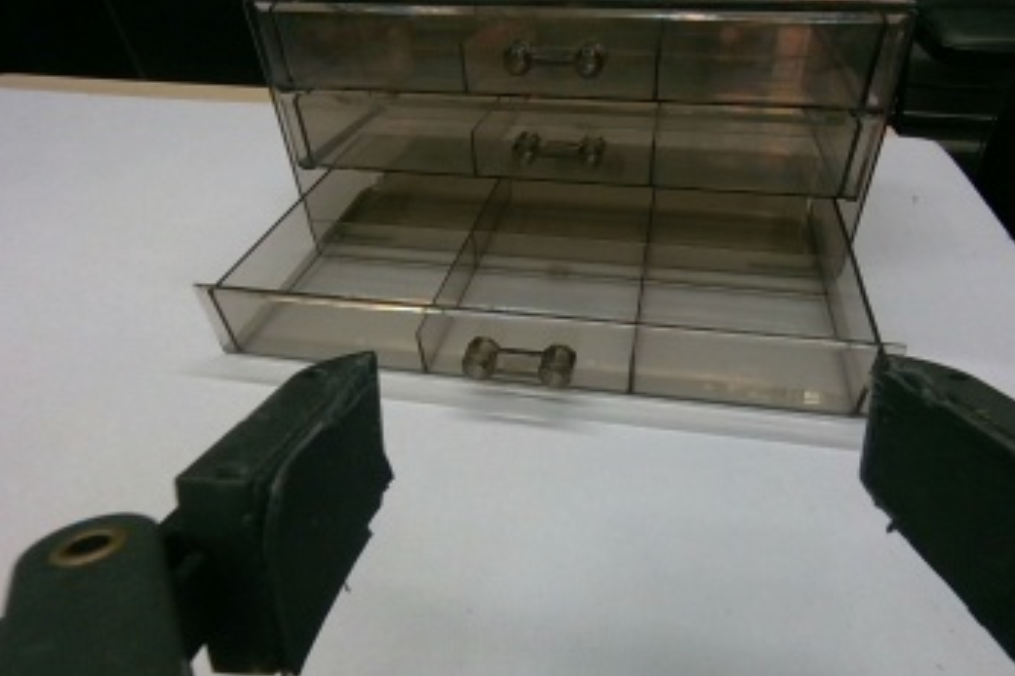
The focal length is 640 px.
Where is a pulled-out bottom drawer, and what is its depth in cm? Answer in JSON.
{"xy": [668, 294], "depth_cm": 25.4}
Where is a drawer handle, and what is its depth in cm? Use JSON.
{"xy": [522, 57], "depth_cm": 22.6}
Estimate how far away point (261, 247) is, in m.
0.244
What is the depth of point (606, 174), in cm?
24.7
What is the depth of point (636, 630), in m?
0.150
